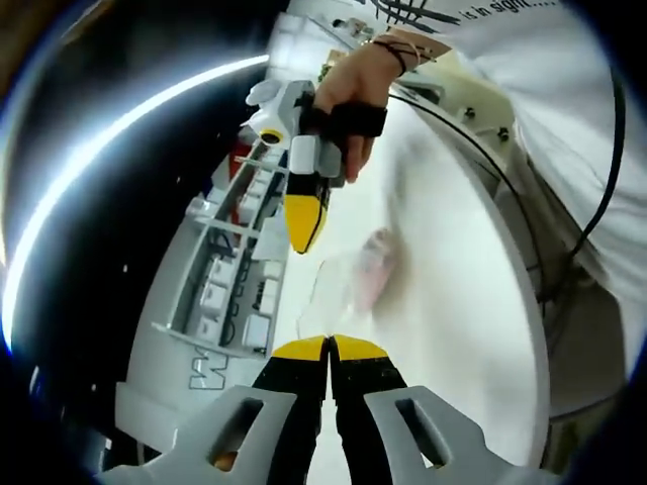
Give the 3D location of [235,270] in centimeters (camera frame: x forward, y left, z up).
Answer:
(291.0, 136.6, -39.4)

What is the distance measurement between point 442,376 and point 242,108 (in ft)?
20.990

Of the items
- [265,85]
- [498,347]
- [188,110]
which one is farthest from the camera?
[188,110]

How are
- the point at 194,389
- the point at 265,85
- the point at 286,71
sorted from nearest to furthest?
the point at 265,85, the point at 194,389, the point at 286,71

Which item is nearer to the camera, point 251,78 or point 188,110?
point 188,110

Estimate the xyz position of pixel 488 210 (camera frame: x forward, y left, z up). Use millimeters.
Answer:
(113, -108, 22)

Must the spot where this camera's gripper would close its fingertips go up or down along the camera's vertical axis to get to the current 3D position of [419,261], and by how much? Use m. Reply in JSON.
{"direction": "up", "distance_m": 0.034}

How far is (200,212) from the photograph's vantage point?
10.032 ft

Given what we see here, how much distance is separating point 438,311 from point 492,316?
0.050 meters

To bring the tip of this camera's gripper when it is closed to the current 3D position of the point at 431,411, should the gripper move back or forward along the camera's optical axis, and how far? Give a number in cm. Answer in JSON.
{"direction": "back", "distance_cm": 8.0}

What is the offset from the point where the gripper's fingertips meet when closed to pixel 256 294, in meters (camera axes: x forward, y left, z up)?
(3.540, 1.308, -0.880)

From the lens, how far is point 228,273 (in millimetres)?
2883

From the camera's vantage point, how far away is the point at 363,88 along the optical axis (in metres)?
0.173

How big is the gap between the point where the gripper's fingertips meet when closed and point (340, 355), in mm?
39

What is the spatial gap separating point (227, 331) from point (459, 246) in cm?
366.1

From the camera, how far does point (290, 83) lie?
185 millimetres

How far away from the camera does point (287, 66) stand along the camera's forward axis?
405.6cm

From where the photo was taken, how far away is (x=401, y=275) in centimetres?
20.2

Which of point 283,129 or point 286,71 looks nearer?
point 283,129

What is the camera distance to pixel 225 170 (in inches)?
183.18

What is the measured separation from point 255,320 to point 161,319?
171.6 centimetres

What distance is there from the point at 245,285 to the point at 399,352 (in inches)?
154.68

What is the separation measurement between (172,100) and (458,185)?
411.5 centimetres

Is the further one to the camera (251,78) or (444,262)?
(251,78)

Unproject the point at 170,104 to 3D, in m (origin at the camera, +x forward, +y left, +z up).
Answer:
(2.229, 2.617, 2.299)

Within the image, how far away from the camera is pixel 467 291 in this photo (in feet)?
0.386

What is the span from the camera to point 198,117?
3.209 m
